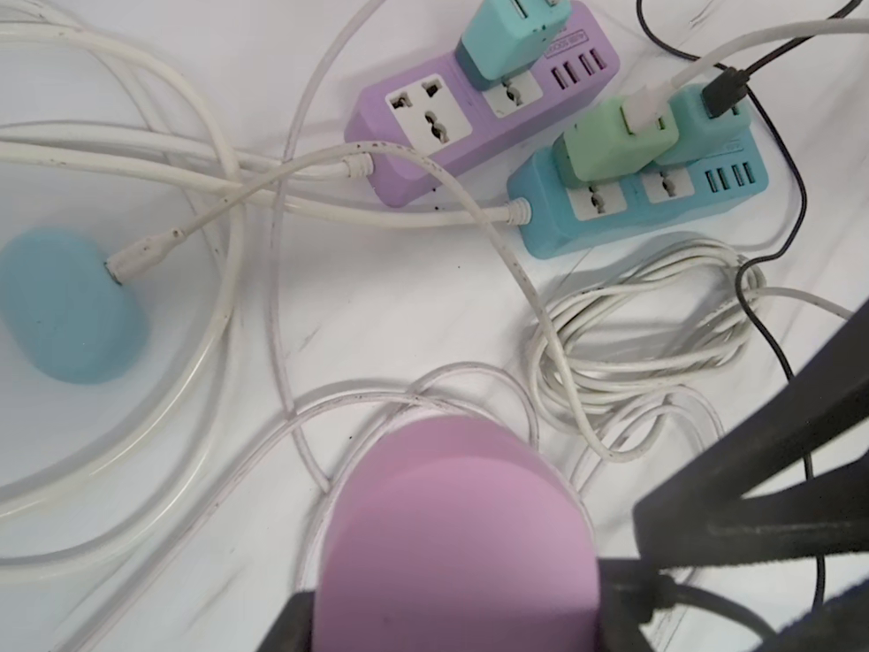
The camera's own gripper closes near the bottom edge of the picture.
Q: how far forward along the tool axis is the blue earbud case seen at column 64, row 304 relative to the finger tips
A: 128 mm
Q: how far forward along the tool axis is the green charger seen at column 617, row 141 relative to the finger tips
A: 202 mm
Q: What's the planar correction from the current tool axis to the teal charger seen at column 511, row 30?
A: Right by 24 mm and up by 65 mm
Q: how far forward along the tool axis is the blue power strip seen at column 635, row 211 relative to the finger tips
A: 238 mm
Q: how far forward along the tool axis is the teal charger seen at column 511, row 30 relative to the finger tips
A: 222 mm
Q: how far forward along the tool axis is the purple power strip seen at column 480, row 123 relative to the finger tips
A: 238 mm
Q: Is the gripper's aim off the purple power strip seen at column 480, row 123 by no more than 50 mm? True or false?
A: True
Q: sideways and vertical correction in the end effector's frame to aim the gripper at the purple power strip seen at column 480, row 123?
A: Right by 12 mm and up by 23 mm
